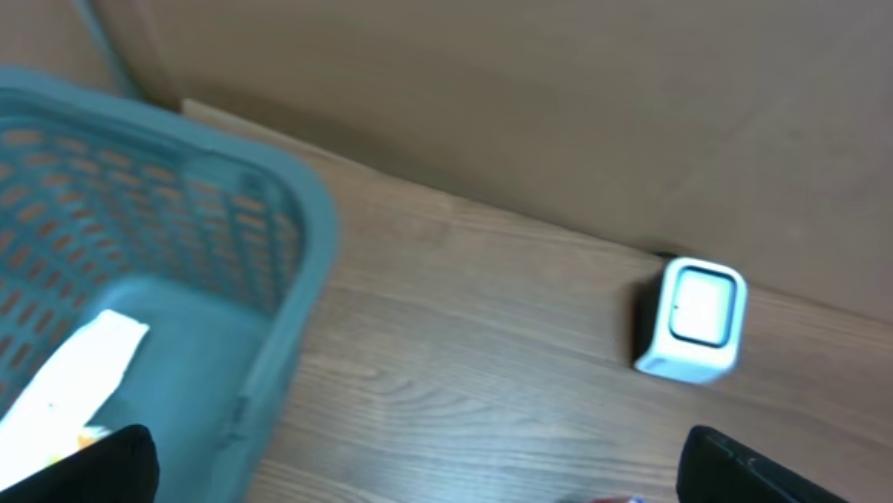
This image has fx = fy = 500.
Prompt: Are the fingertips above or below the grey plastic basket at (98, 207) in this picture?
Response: below

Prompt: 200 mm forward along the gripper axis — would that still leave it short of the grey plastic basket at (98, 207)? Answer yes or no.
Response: yes

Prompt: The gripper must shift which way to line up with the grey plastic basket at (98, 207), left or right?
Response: left

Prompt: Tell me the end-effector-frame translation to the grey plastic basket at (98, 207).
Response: left by 275 mm / down by 64 mm / forward by 348 mm

